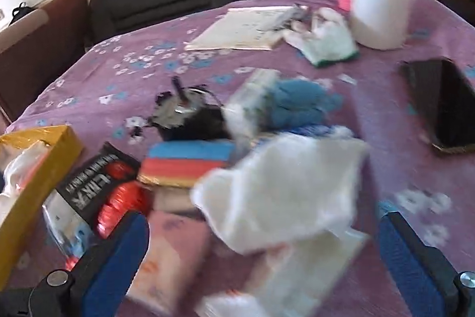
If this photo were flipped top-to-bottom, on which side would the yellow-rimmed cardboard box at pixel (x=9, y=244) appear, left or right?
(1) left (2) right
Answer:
(1) left
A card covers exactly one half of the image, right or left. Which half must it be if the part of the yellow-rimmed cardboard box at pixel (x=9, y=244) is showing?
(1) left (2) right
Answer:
(2) right
